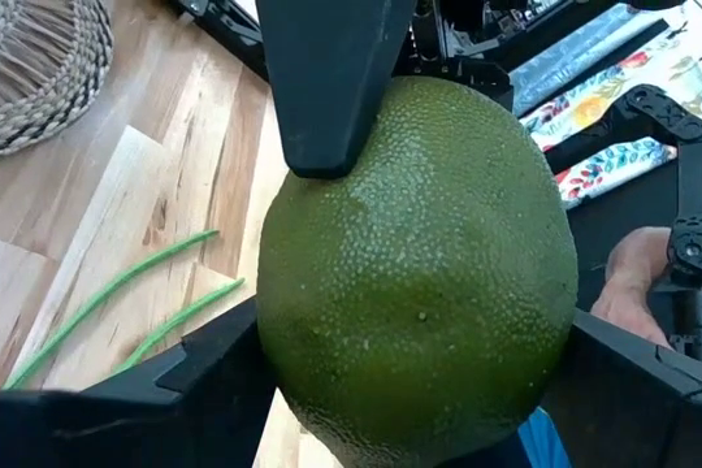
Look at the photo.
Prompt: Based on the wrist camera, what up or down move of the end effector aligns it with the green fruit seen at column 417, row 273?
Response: 2.6 centimeters up

